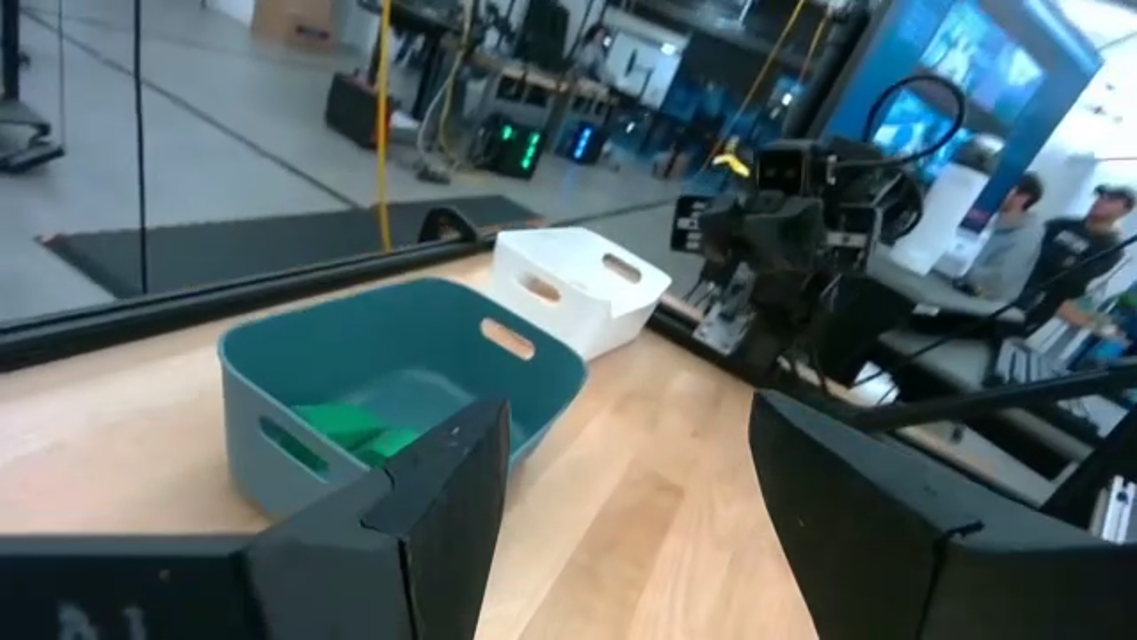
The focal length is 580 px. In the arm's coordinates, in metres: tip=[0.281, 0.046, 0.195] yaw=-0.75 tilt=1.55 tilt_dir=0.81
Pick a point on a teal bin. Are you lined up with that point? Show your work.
Teal bin: at (413, 347)
Where the gripper would land if lowered vertically: below the image
Offset right in the image ~ -0.077 m
Offset up in the image ~ 0.297 m
Image right, in the arm's axes = (cos(yaw), sin(yaw)) = (cos(-0.75), sin(-0.75)) = (0.732, -0.682)
Image up, in the arm's axes = (-sin(yaw), cos(yaw)) = (0.682, 0.732)
Move = offset right * image right + offset up * image up = -0.077 * (0.732, -0.682) + 0.297 * (0.682, 0.732) = (0.146, 0.270) m
New position = tip + move = (0.281, 0.046) + (0.146, 0.270) = (0.427, 0.316) m
Length of the move = sqrt(0.146**2 + 0.270**2) = 0.307 m
Lined up (within 0.02 m)? 0.307 >= 0.02, so no
